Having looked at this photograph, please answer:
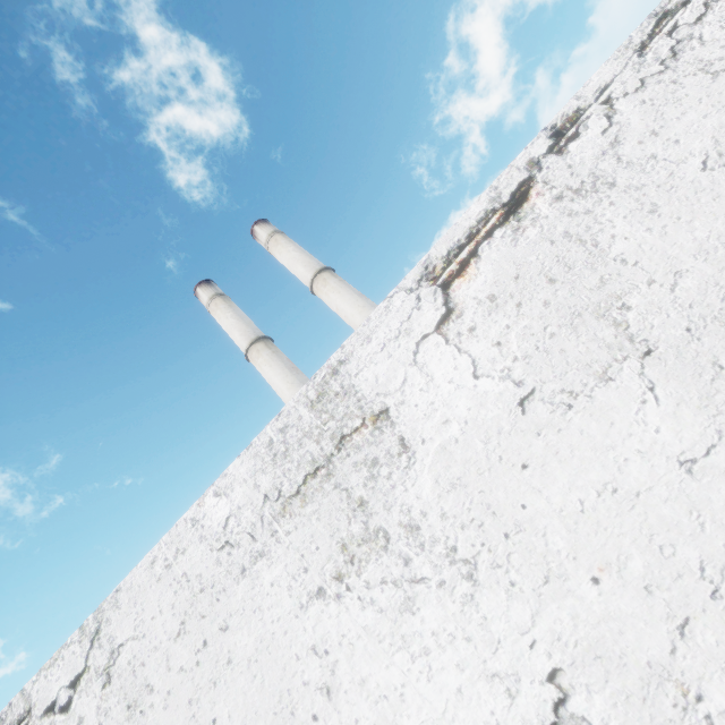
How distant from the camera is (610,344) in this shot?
1.61m

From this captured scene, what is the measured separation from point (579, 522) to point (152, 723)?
7.21 feet

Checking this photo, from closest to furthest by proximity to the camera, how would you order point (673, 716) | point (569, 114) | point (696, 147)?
1. point (673, 716)
2. point (696, 147)
3. point (569, 114)

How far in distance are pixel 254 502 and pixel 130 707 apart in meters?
1.14

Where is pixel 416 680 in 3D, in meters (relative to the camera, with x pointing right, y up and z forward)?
(0.22, -1.29, 1.47)

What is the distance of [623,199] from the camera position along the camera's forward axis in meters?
1.79

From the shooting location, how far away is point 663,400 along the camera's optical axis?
149 cm

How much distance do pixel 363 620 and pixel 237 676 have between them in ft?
2.22

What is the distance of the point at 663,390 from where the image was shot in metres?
1.50

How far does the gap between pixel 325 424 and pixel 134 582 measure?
139 centimetres

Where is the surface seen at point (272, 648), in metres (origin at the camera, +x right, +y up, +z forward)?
(-0.42, -1.32, 1.68)

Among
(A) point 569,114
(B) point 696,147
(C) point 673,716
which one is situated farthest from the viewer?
(A) point 569,114

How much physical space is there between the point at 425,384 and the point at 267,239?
30.2 metres

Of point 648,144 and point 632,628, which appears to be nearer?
point 632,628

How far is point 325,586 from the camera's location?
1.69m

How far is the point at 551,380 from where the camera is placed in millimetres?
1647

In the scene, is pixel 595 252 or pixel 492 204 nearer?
pixel 595 252

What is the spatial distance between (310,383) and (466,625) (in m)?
1.31

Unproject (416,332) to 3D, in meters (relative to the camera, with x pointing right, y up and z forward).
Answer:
(0.29, 0.16, 1.92)

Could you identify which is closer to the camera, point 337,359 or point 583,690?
point 583,690

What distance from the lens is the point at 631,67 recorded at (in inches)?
78.5

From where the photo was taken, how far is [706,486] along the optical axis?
1367mm

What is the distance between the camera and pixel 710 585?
4.21 feet
